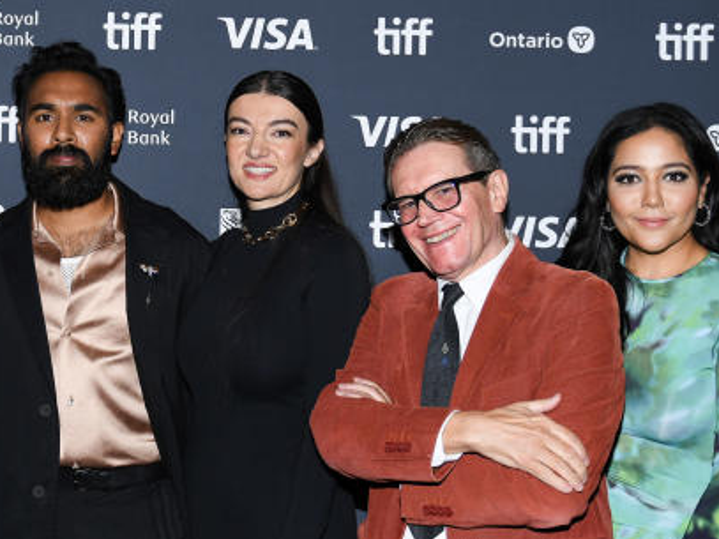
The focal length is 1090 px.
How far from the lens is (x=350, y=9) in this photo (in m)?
3.69

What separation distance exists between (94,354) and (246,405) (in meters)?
0.42

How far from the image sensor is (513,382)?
236cm

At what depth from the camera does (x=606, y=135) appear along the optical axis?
285 centimetres

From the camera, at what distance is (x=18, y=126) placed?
3.46 m

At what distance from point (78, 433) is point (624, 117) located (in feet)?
5.22

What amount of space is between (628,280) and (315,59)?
4.57 ft

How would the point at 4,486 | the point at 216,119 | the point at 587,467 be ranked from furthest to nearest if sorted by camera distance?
the point at 216,119 > the point at 4,486 > the point at 587,467

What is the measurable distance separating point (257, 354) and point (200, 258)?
1.19 feet

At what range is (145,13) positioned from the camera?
3567 mm

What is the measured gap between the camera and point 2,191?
3.51 meters

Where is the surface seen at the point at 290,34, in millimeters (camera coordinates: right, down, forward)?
(-234, -791, 3652)

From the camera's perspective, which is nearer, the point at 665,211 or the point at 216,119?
the point at 665,211

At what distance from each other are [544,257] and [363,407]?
61.9 inches

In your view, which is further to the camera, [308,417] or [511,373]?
[308,417]

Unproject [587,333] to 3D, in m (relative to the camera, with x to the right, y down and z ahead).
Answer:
(0.46, 0.13, 2.36)

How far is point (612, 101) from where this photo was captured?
3849 millimetres

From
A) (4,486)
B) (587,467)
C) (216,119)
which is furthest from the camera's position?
(216,119)

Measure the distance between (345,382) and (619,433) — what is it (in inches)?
25.4

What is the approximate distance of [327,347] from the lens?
2794 mm

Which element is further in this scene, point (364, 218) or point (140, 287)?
point (364, 218)

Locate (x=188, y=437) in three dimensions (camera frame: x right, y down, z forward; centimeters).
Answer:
(-45, 44, 285)

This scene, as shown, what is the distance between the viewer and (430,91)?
3751 mm
